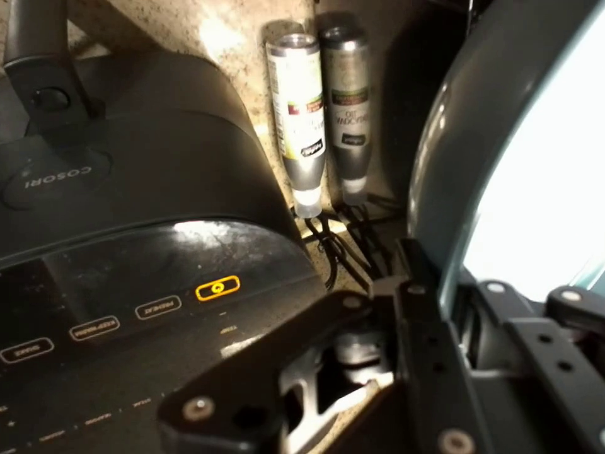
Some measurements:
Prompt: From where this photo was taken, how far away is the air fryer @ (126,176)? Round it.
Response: Somewhere near 27 centimetres.

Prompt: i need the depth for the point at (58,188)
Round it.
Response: Somewhere near 27 centimetres.

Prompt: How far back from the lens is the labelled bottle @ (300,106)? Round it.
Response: About 48 centimetres from the camera.

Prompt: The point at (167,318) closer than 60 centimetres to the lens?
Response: Yep.

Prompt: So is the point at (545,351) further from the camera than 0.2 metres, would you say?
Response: Nope.

